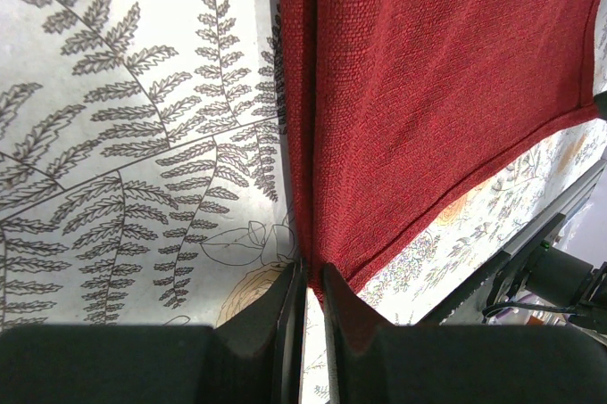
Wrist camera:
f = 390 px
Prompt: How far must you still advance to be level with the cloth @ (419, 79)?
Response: about 5.5 cm

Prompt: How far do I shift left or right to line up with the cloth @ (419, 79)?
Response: right 4.2 cm

